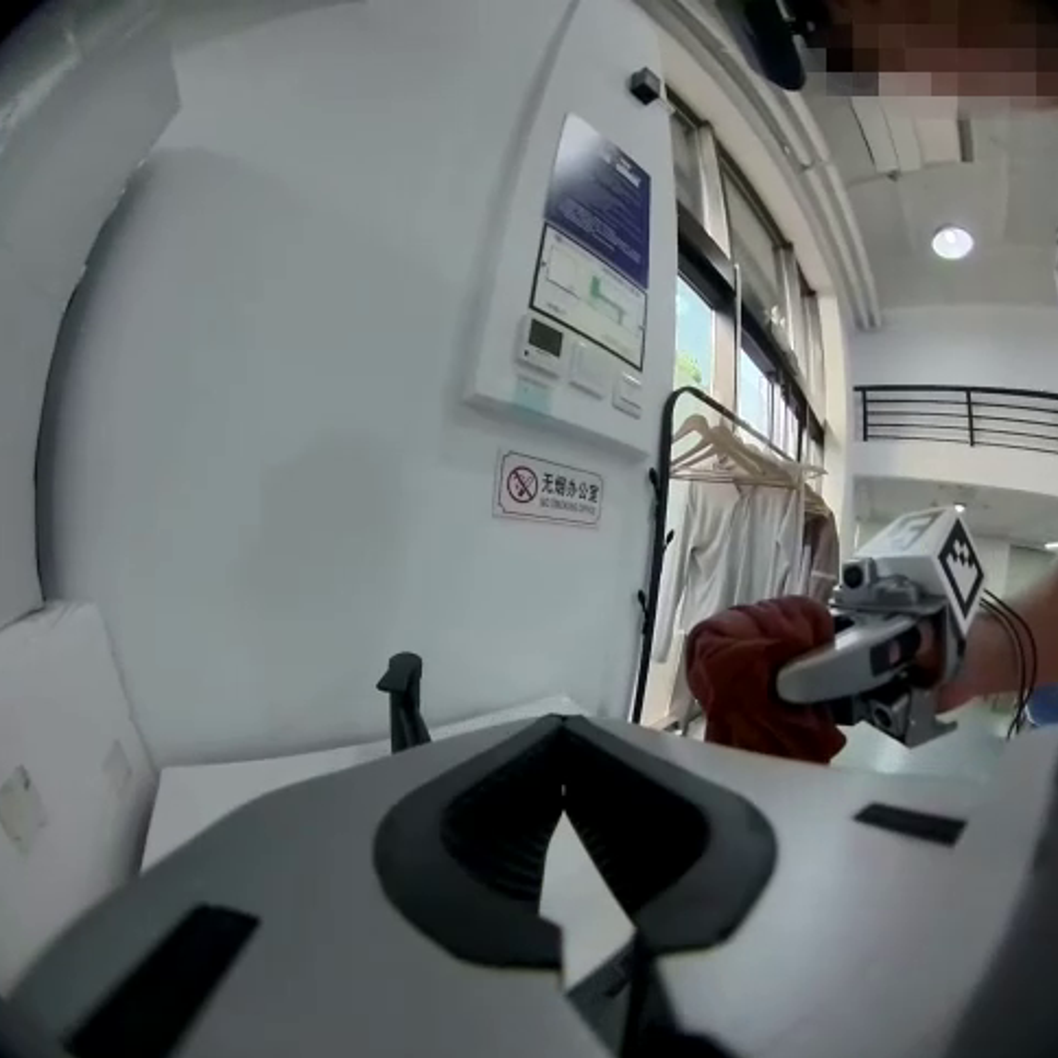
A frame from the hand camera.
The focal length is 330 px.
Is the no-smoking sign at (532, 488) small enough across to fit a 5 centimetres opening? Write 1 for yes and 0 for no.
0
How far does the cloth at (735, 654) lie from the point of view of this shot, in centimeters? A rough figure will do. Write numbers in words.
seventeen centimetres
